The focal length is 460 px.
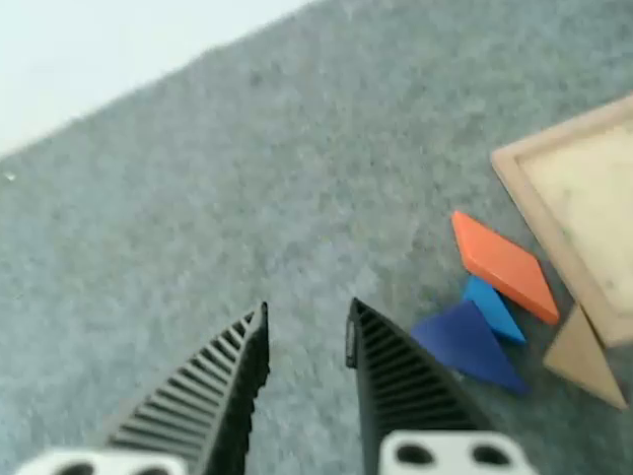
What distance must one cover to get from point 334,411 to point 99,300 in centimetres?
16.5

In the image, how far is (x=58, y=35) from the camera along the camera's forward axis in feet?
1.33

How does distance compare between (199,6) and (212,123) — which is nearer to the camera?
(212,123)

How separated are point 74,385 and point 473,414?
257mm

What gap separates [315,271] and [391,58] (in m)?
0.16

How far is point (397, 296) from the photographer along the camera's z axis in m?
0.24

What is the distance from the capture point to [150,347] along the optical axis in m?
0.26

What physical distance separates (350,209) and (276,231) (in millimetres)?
47

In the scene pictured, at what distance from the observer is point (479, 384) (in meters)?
0.21

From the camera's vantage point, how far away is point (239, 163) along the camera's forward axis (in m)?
0.31

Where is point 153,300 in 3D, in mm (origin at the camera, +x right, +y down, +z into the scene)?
(-98, 38, 276)

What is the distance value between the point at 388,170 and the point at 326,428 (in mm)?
152

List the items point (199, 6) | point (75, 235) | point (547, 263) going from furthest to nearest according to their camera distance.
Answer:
point (199, 6) > point (75, 235) > point (547, 263)

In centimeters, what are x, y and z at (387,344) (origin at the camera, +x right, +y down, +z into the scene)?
(1.6, 2.4, 10.6)

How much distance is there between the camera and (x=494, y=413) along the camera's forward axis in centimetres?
20.5

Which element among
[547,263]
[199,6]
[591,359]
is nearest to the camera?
[591,359]

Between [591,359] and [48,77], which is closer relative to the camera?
[591,359]

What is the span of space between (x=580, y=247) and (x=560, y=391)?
0.07 meters

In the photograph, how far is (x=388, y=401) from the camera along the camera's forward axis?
3.53 inches

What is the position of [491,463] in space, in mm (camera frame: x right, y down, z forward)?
(28, 36, 74)

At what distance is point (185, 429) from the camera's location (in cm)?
8.1

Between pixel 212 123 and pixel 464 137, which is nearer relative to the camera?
pixel 464 137

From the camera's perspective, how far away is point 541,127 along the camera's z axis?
0.27 metres
